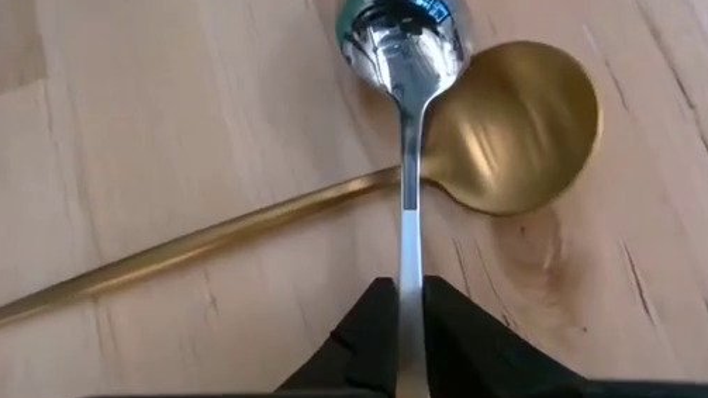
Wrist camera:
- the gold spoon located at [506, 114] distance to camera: 0.100 metres
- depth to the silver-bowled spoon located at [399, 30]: 0.102 metres
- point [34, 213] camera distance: 0.119 metres
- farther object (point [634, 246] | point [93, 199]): point [93, 199]
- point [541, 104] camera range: 0.099 metres
